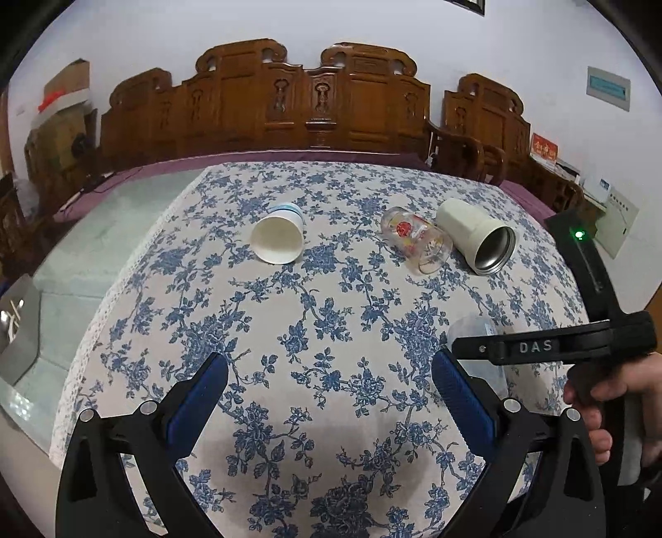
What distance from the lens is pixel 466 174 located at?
0.835 metres

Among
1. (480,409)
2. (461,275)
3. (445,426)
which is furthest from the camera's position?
(461,275)

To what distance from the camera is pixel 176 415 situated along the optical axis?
0.209ft

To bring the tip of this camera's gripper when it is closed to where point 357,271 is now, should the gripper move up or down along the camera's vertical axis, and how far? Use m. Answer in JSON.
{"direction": "up", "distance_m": 0.048}

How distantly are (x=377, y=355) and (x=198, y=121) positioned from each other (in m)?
1.504

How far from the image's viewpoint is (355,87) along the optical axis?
105.9 centimetres

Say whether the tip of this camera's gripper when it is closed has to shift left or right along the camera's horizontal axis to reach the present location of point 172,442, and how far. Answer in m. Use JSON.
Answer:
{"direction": "left", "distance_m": 0.049}

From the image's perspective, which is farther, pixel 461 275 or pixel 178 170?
pixel 178 170

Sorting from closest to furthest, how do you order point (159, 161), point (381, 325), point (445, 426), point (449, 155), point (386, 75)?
point (445, 426) → point (381, 325) → point (449, 155) → point (386, 75) → point (159, 161)

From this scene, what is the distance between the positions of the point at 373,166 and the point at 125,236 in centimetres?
67.1

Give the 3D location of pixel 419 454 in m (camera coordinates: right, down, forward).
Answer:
(0.076, 0.149, 0.171)

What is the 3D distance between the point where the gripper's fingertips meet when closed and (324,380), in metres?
0.110

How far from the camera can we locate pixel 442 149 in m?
0.999

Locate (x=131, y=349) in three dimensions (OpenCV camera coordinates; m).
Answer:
(-0.228, 0.079, 0.217)

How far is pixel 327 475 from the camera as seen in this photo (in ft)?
0.523

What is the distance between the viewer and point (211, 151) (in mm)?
1176

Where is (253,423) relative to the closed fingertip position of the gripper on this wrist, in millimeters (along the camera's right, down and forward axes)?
(-66, 88, 57)

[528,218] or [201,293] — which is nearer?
[201,293]

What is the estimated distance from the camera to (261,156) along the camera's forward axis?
1084mm

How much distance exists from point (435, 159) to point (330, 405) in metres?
1.236

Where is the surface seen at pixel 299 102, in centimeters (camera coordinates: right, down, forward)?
(-16.3, -94.3, 109.1)

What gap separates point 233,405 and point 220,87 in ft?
4.965

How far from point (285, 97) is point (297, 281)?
4.084 feet

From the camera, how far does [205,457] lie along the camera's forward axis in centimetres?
15.7

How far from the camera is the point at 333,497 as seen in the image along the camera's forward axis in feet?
0.475

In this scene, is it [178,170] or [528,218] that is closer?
[528,218]

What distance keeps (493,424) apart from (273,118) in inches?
56.97
